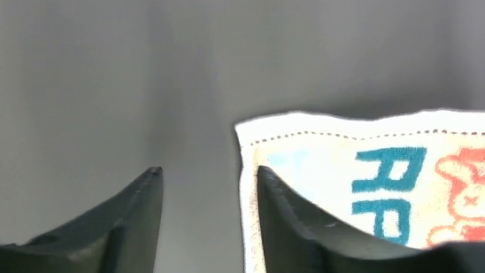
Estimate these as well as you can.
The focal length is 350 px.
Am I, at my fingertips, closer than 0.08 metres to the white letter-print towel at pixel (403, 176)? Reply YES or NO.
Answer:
NO.
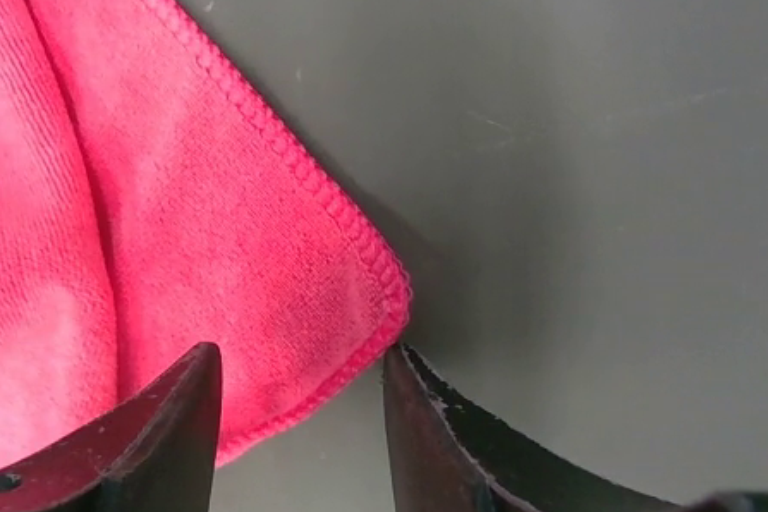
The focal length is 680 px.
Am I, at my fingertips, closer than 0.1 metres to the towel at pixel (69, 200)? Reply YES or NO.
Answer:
YES.
